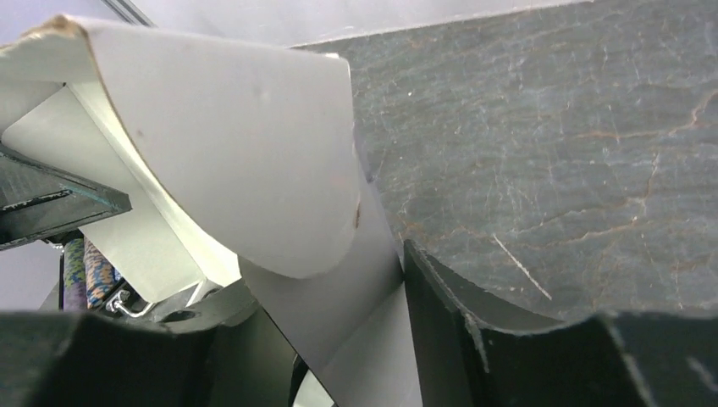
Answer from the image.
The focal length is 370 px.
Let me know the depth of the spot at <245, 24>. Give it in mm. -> 652mm
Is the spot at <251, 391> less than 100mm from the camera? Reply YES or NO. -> YES
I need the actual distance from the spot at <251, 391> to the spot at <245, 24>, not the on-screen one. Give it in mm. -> 705mm
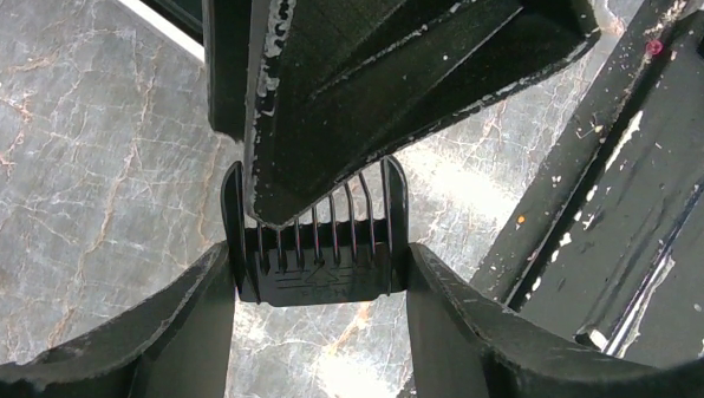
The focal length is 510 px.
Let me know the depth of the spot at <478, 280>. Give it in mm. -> 321mm
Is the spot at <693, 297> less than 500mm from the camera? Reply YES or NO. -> YES
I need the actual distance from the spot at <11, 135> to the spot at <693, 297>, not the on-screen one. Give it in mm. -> 427mm
